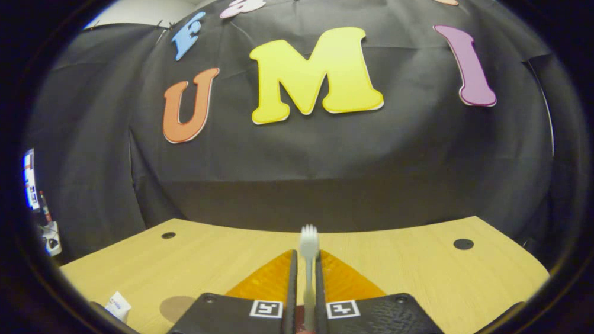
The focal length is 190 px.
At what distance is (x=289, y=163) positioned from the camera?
1.593ft

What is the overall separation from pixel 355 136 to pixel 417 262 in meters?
0.352

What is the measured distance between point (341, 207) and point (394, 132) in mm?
248

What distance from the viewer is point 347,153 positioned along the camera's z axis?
0.440 meters

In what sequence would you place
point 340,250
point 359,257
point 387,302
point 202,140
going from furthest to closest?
point 202,140 > point 340,250 > point 359,257 > point 387,302

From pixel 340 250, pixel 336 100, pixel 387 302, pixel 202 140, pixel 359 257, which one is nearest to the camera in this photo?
pixel 387 302

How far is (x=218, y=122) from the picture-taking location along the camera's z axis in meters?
0.548

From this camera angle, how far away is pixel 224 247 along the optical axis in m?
0.443

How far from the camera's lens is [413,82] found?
1.194ft

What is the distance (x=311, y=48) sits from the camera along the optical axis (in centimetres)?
44.8

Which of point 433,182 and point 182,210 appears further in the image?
point 182,210

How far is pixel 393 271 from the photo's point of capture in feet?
0.894

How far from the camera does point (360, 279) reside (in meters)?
0.090

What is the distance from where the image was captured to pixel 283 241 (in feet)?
1.508

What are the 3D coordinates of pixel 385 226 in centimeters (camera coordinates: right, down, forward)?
(23.2, 17.9, 44.1)

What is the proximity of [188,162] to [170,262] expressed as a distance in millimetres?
381

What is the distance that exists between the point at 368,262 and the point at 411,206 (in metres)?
0.205

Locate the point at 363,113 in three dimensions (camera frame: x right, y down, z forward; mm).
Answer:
(160, -148, 421)

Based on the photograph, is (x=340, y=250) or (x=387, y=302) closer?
(x=387, y=302)

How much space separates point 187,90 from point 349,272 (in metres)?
0.794

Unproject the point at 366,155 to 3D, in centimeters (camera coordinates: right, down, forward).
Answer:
(16.4, -3.1, 42.5)

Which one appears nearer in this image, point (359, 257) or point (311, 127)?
point (359, 257)

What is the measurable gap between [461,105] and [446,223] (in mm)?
365
